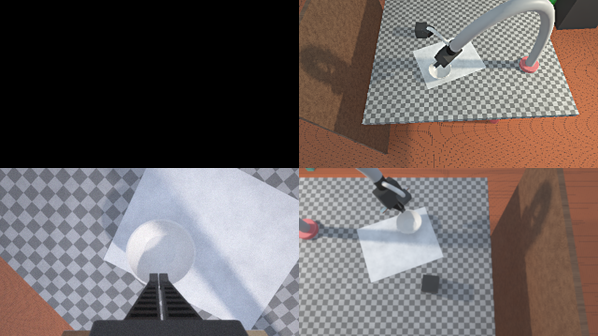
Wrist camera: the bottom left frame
- Measure the gap from the fingertips to the bowl. (in centimeters) Round it.
- 11 cm
